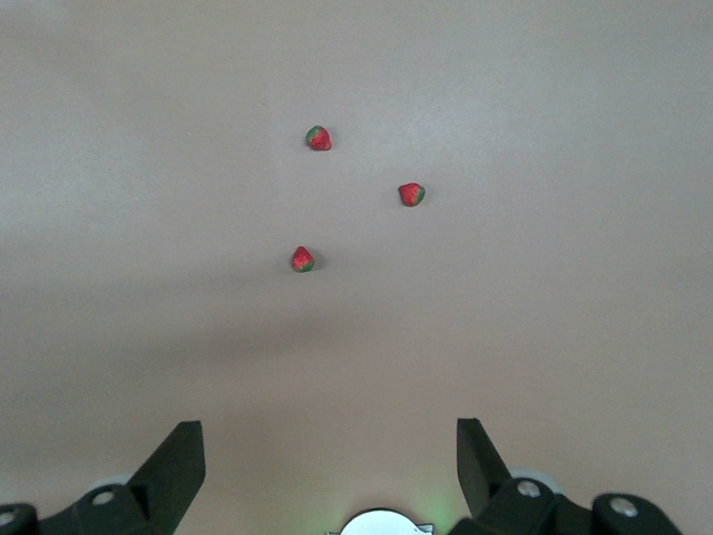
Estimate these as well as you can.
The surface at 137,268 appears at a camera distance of sixty-six centimetres.
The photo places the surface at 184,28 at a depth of fifty-nine centimetres.
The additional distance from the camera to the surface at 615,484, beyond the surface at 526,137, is eleven centimetres.
